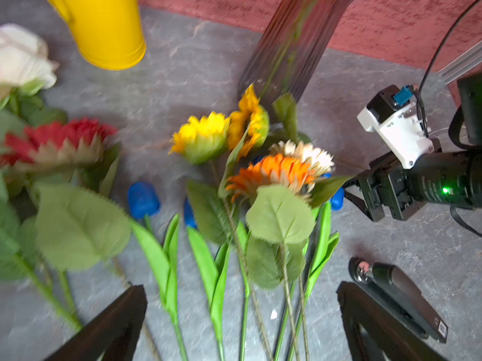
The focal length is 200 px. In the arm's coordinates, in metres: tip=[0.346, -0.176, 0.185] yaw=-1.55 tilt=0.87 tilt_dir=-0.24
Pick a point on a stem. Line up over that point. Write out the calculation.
Stem: at (20, 262)
Where the gripper would land: (203, 274)
Gap right in the picture ≈ -0.177 m
Gap up in the picture ≈ 0.013 m
Picture right, in the arm's axes = (cos(yaw), sin(yaw)) = (cos(-1.55), sin(-1.55)) = (0.021, -1.000)
Picture up, in the arm's axes = (-sin(yaw), cos(yaw)) = (1.000, 0.021)
Move = gap right × picture right + gap up × picture up = -0.177 × (0.021, -1.000) + 0.013 × (1.000, 0.021) = (0.009, 0.177) m
New position = tip + move = (0.346, -0.176) + (0.009, 0.177) = (0.355, 0.001) m
Length of the move = √(0.009² + 0.177²) = 0.177 m
Lined up to begin with (within 0.02 m)? 0.177 ≥ 0.02, so no
